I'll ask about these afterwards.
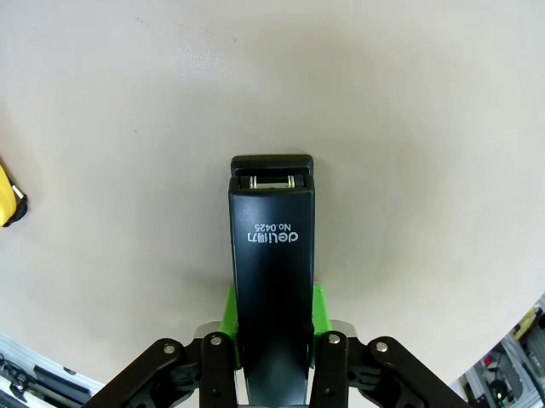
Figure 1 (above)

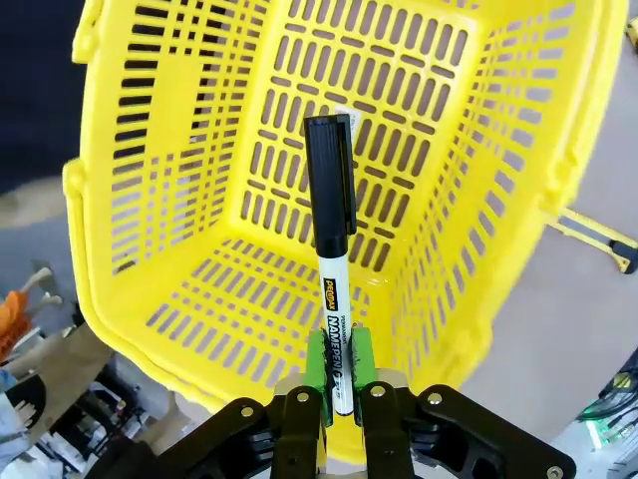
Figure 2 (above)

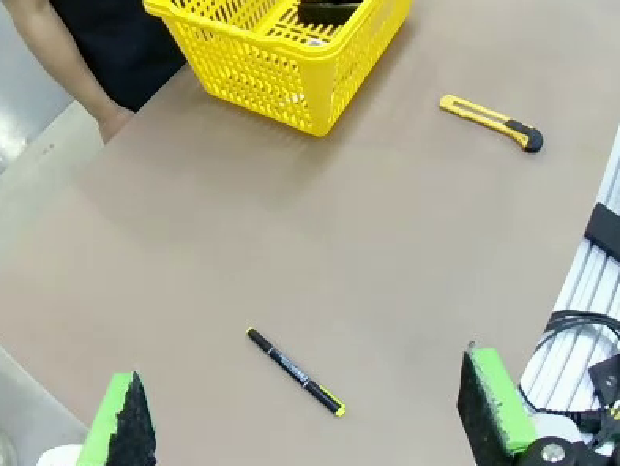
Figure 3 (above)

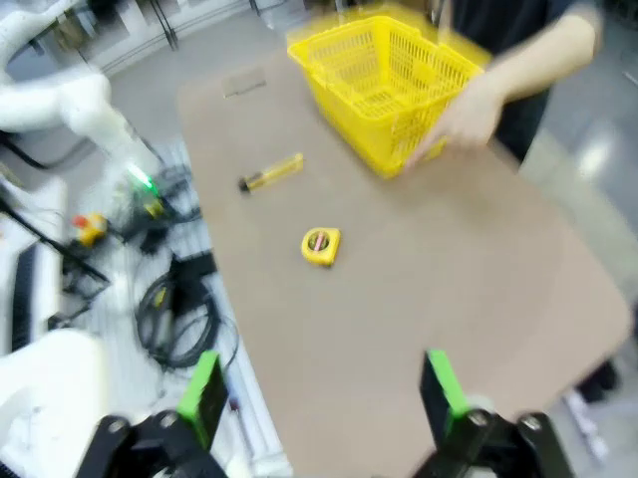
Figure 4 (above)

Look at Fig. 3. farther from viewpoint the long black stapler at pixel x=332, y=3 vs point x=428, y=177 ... long black stapler at pixel x=332, y=3
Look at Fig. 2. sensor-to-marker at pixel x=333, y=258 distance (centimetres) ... 12.5
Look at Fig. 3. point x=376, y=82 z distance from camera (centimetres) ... 76.3
